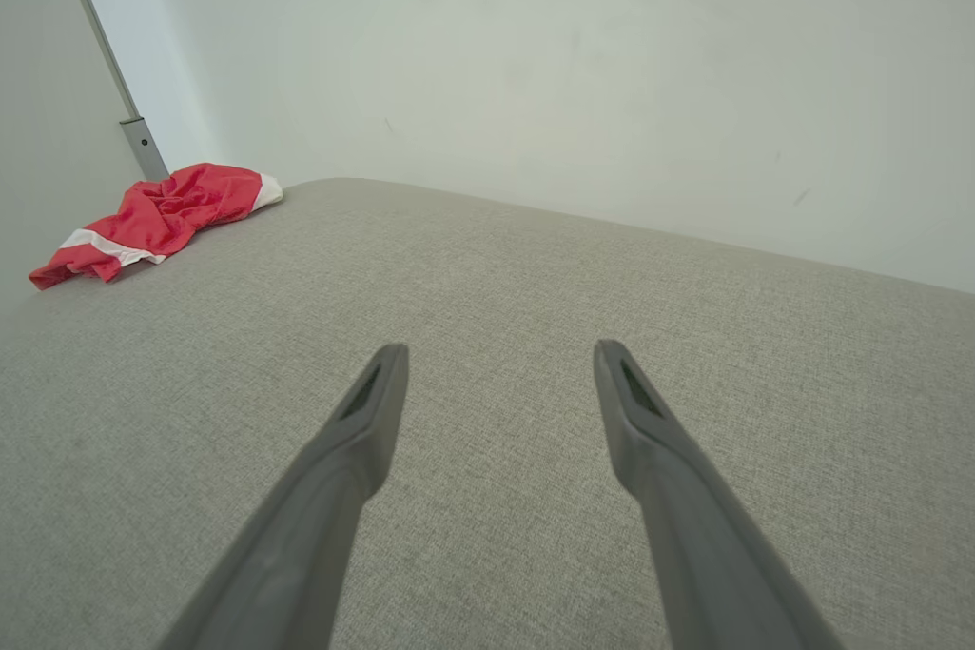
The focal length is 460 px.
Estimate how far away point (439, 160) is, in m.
0.694
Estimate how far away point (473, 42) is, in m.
0.572
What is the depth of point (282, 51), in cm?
75.2
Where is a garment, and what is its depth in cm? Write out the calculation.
Pixel: (160, 220)
Edge pixels: (33, 282), (249, 170)
Size in pixels = sqrt((249 - 33)**2 + (282 - 170)**2) = 243 px
Real size ~ 22.6 cm
Distance = focal length * real size / size in pixels = 460 * 22.6 / 243 = 42.8 cm
